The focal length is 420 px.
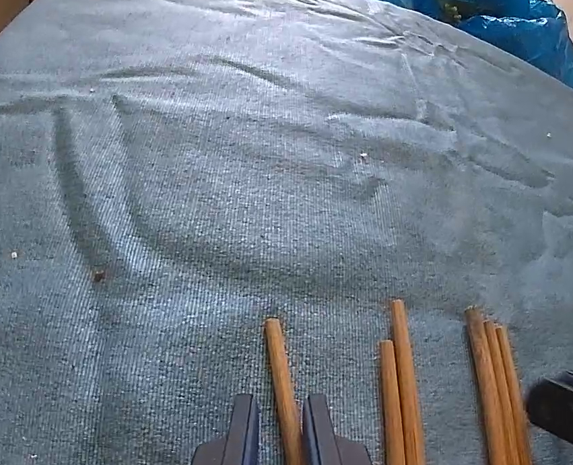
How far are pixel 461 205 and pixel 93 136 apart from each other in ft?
0.593

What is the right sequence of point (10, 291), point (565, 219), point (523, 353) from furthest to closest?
point (565, 219) → point (523, 353) → point (10, 291)

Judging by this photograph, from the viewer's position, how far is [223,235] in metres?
0.155

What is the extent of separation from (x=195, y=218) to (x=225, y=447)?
0.091 m

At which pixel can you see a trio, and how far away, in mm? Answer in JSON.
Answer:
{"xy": [499, 389], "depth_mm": 142}

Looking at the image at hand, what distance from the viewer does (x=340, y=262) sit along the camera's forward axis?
0.528ft

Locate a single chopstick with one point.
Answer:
(294, 444)

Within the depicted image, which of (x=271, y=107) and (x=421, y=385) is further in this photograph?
(x=271, y=107)

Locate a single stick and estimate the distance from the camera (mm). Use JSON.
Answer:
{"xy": [283, 383], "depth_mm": 125}

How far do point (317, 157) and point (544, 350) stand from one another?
14.1cm

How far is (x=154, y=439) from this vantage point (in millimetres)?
108

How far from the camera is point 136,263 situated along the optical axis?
14.0cm

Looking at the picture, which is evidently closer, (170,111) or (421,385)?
(421,385)

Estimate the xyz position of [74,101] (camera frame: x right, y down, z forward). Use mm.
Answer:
(-104, -70, 182)

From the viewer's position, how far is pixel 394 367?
0.455 ft

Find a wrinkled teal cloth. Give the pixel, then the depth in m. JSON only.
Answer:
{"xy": [216, 153], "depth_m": 0.179}

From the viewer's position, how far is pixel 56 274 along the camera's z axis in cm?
13.0

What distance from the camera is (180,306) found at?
135 millimetres

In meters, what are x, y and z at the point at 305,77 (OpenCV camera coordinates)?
(0.011, -0.092, 0.231)

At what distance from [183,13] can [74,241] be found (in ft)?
0.632

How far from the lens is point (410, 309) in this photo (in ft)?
0.514
